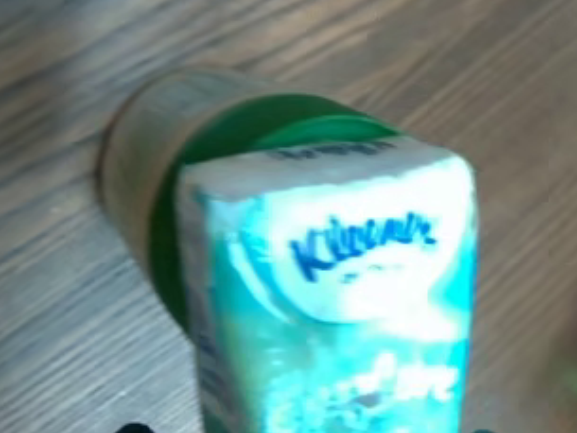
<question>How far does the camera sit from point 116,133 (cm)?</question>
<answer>It's about 17.9 cm away.</answer>
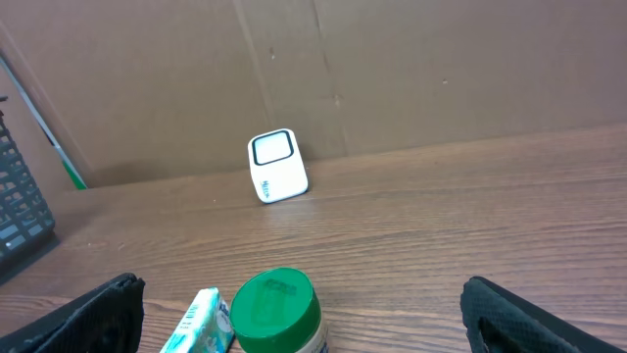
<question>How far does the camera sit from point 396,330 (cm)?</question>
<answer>It's about 28.0 cm away.</answer>
